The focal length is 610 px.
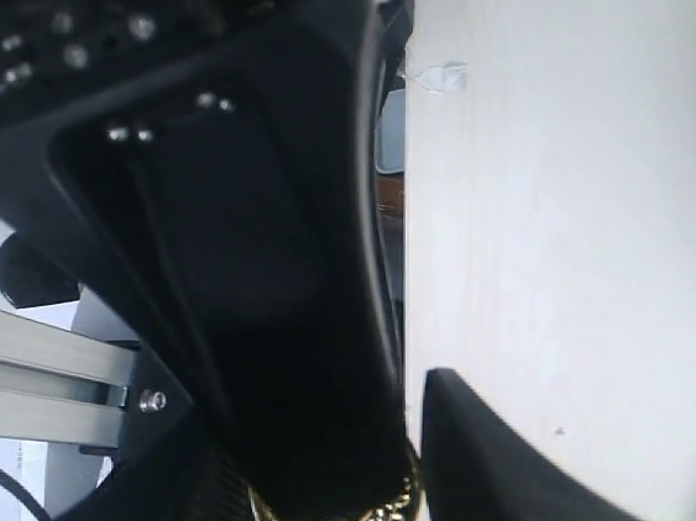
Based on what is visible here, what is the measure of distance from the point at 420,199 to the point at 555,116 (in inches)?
3.46

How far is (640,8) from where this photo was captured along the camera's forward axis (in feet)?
1.165

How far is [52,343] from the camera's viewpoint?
22.8 cm

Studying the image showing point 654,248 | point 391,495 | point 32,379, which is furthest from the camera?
point 654,248

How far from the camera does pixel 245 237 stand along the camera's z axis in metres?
0.083

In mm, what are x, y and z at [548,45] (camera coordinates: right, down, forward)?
(119, -129, 366)

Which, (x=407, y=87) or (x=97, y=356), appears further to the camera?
(x=407, y=87)

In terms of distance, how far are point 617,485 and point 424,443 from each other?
0.659 ft

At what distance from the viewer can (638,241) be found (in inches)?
12.20

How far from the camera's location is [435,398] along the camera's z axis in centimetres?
10.5

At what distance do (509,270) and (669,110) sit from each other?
0.394 feet

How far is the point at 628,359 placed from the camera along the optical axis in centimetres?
29.2

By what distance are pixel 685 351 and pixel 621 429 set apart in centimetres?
4.6

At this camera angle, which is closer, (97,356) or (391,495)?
(391,495)

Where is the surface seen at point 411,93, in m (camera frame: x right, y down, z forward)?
(0.040, -0.106, 0.386)

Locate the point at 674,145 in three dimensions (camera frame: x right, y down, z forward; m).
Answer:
(0.168, -0.060, 0.321)

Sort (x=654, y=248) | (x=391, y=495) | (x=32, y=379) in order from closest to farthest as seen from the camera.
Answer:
1. (x=391, y=495)
2. (x=32, y=379)
3. (x=654, y=248)

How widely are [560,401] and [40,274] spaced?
372 mm

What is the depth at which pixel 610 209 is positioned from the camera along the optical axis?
0.320 meters

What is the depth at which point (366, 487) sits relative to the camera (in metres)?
0.109

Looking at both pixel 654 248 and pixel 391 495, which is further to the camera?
pixel 654 248

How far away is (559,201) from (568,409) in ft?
0.355

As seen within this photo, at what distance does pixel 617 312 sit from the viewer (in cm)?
30.1
